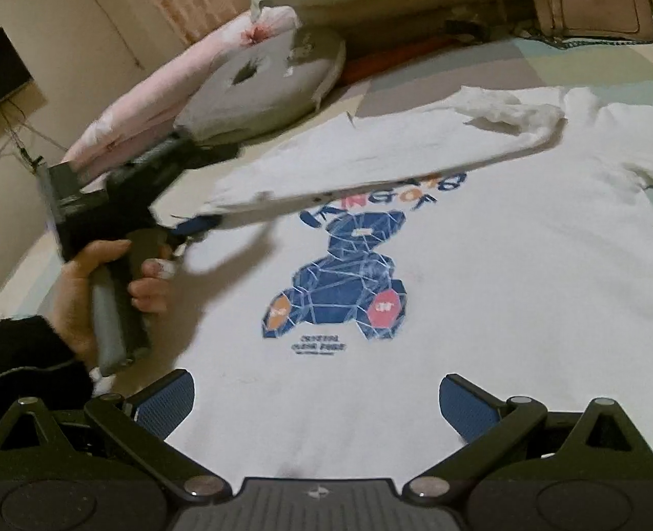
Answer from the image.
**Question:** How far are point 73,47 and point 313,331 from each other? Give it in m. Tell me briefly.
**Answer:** Close to 2.535 m.

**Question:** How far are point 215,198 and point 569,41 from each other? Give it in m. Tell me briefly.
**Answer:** Close to 0.550 m.

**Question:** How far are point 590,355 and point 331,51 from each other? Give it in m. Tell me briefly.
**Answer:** Close to 0.587 m.

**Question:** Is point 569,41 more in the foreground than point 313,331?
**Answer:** nope

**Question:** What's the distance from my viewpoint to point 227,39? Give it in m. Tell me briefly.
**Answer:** Maybe 0.714 m.

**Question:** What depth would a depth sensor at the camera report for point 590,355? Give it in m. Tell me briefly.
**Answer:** Roughly 0.142 m from the viewpoint.

